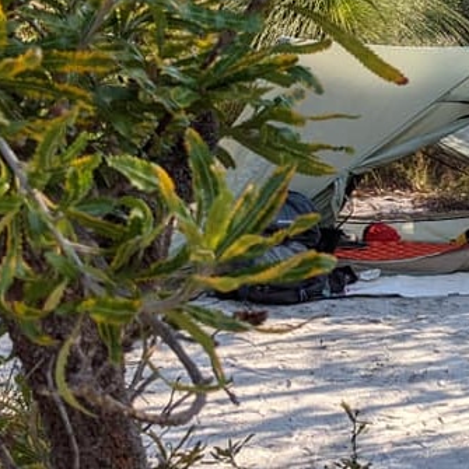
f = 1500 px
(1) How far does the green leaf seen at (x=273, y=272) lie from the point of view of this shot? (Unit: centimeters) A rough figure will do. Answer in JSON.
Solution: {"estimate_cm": 163}
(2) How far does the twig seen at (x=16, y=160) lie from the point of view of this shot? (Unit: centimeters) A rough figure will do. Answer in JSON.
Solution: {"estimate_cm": 166}
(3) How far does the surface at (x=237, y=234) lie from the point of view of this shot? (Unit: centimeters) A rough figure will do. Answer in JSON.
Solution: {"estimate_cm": 161}
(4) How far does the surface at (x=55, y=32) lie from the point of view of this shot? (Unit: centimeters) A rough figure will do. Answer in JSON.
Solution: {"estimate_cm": 194}
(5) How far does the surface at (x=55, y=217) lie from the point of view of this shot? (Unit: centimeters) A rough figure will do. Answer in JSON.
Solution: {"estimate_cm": 168}
